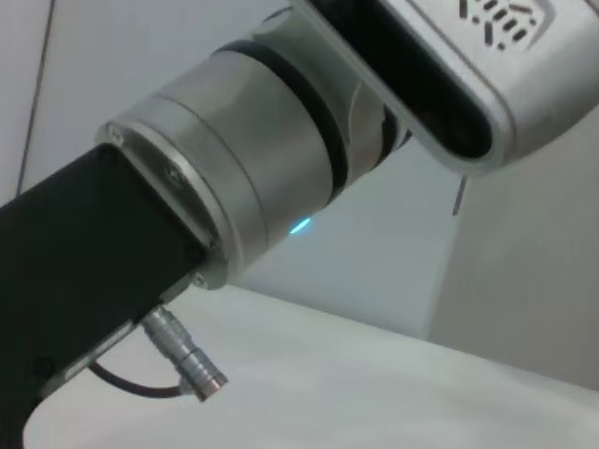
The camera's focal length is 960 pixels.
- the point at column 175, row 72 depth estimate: 86.1 centimeters
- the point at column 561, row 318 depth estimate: 176.4 centimeters
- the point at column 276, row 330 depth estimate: 77.1 centimeters
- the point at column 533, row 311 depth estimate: 173.2 centimeters
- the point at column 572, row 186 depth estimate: 168.7 centimeters
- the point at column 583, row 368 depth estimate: 182.2 centimeters
